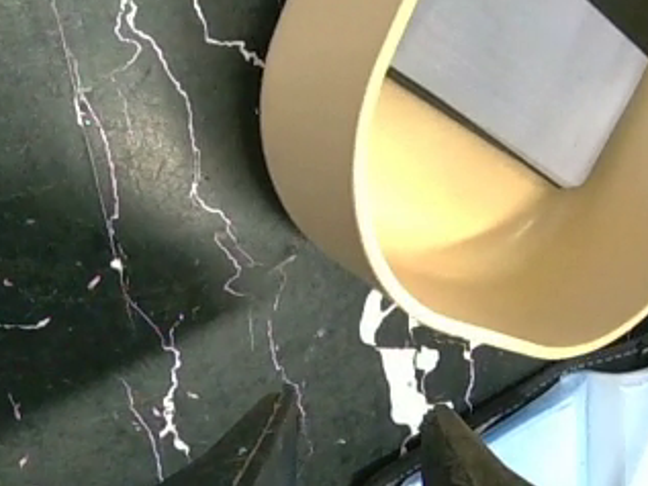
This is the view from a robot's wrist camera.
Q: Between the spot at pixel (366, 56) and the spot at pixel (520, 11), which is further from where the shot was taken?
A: The spot at pixel (520, 11).
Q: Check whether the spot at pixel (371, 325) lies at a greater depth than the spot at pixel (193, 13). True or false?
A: True.
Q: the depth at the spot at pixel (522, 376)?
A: 0.233 m.
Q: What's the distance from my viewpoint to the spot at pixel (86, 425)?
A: 0.165 m.
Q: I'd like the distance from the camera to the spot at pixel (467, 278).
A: 0.184 m.
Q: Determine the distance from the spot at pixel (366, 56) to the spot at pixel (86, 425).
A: 0.096 m.
